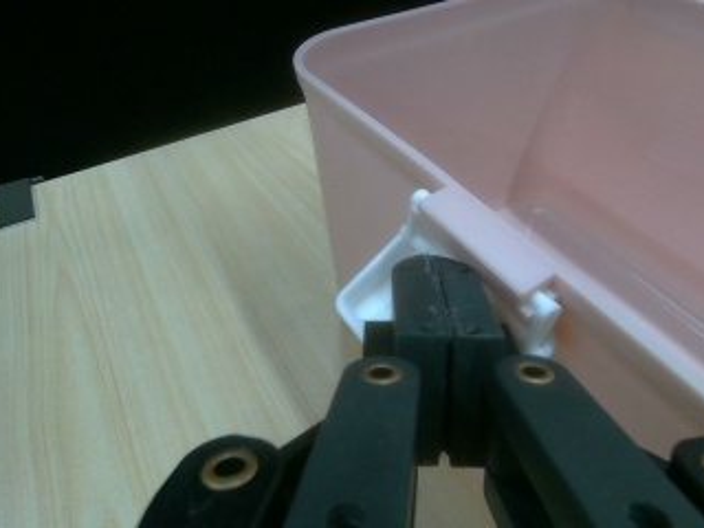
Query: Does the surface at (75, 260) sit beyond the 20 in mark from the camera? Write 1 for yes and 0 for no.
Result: 0
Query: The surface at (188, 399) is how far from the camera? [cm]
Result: 22 cm.
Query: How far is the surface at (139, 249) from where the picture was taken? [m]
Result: 0.28 m.
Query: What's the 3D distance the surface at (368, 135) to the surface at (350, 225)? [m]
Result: 0.07 m.
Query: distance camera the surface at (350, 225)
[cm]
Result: 18 cm.
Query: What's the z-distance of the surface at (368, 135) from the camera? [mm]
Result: 113 mm.
